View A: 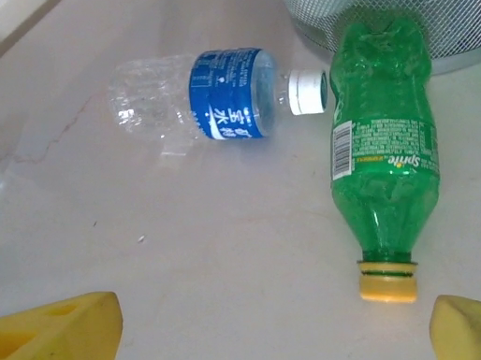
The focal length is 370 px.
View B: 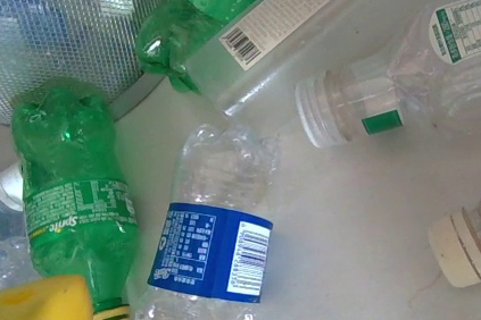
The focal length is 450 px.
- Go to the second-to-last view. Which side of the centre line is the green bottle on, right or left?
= right
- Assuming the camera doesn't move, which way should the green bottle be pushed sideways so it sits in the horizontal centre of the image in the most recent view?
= right
